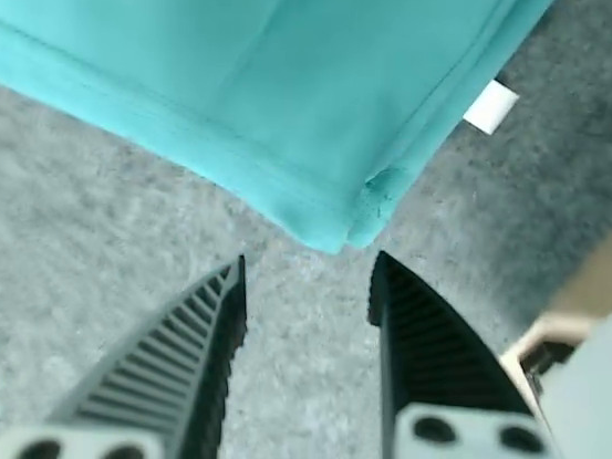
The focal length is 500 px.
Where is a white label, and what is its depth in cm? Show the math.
Pixel: (488, 104)
Opposite edges: (477, 97), (504, 117)
Apparent size = √((504 − 477)² + (117 − 97)²) = 34 px
True size ≈ 1.0 cm
Distance = focal length × true size / apparent size = 500 × 1.0 / 34 = 14.7 cm
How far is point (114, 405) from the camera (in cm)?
8.2
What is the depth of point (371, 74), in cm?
13.2
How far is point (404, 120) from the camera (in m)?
0.135
